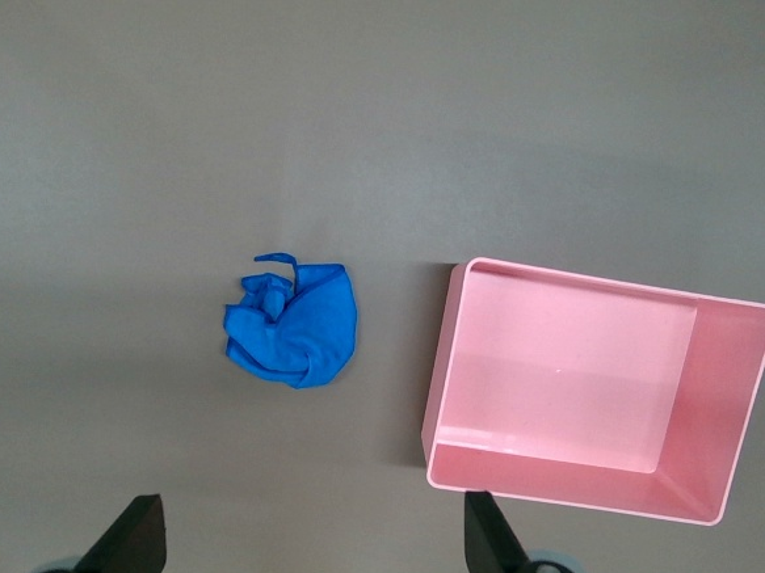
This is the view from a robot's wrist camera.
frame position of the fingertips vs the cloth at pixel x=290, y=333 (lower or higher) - lower
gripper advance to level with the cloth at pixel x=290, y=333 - 41 cm
